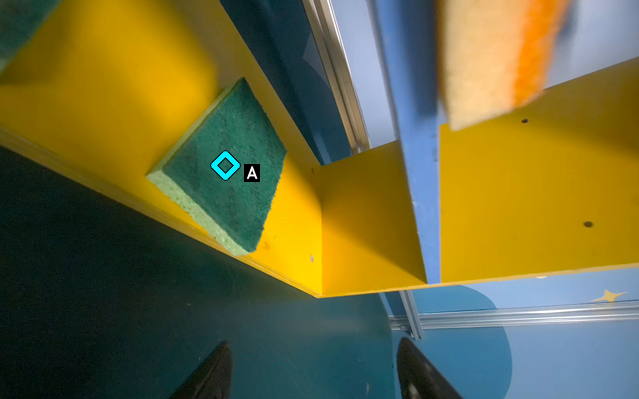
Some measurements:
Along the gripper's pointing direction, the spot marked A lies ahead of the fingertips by 3.0 inches.
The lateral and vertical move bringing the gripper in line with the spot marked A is 2.1 inches left and 2.2 inches up.
